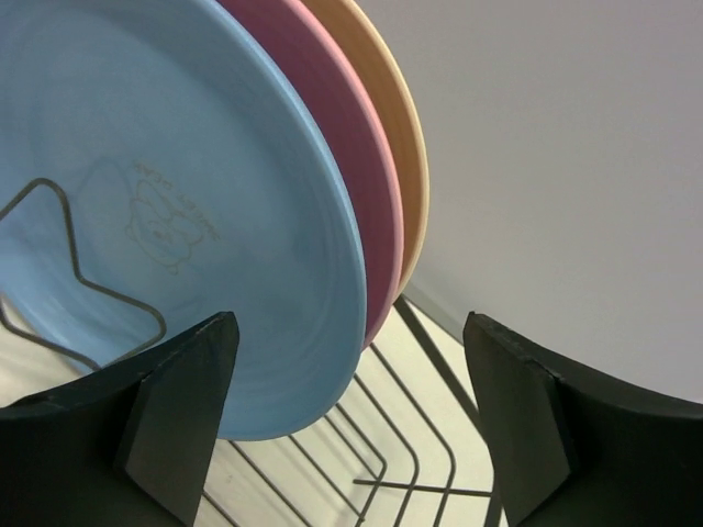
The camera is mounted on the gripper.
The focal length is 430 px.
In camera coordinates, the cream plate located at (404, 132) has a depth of 6 inches.
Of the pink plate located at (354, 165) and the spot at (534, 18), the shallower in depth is the pink plate located at (354, 165).
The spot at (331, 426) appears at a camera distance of 13 inches.
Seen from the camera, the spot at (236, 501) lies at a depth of 10 inches.
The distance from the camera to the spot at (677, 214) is 13 inches.
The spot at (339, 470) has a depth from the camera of 13 inches.
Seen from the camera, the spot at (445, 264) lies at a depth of 18 inches.
